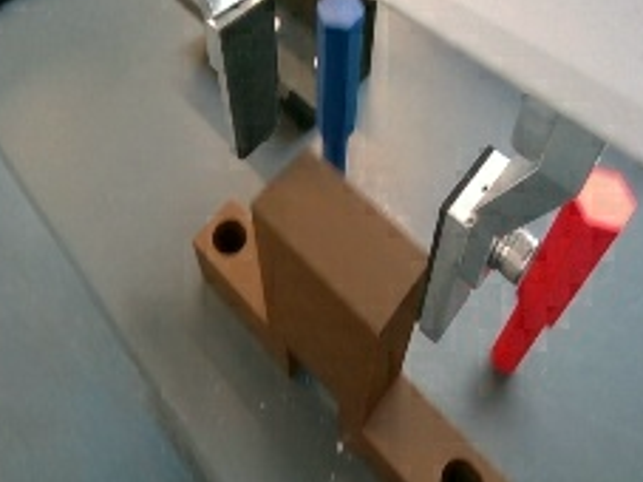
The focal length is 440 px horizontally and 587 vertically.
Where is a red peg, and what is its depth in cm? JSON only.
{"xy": [587, 225], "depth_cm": 15.9}
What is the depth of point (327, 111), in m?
0.23
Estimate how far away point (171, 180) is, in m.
0.30
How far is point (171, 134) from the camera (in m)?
0.32
